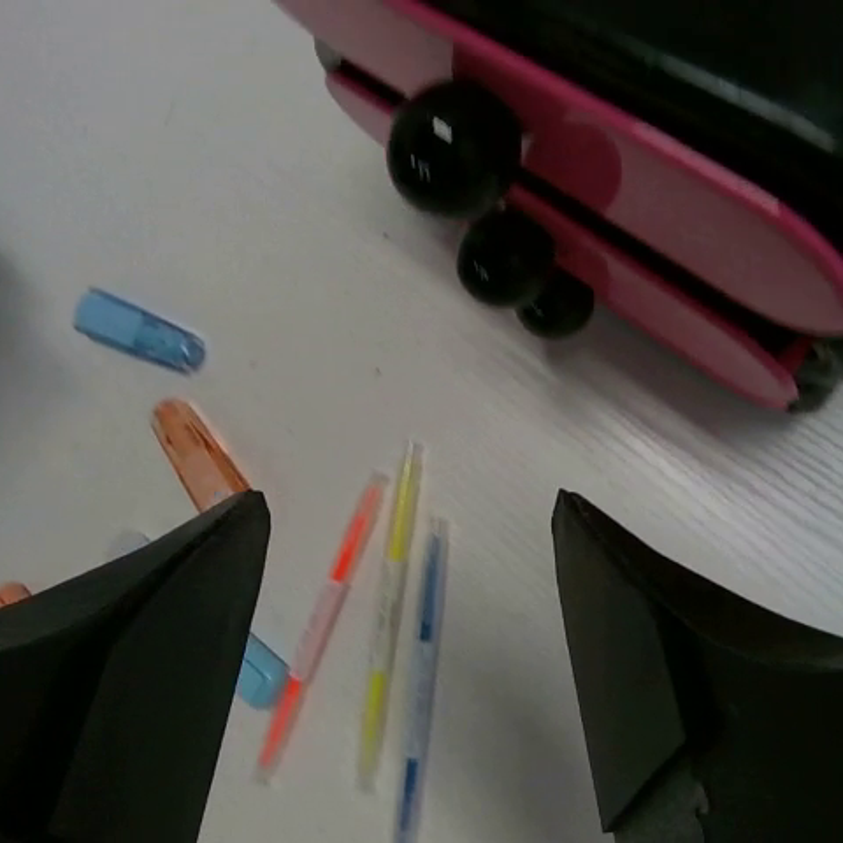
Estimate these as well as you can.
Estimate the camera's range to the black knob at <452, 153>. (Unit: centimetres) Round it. 15cm
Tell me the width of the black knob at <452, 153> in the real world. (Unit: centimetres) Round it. 3cm
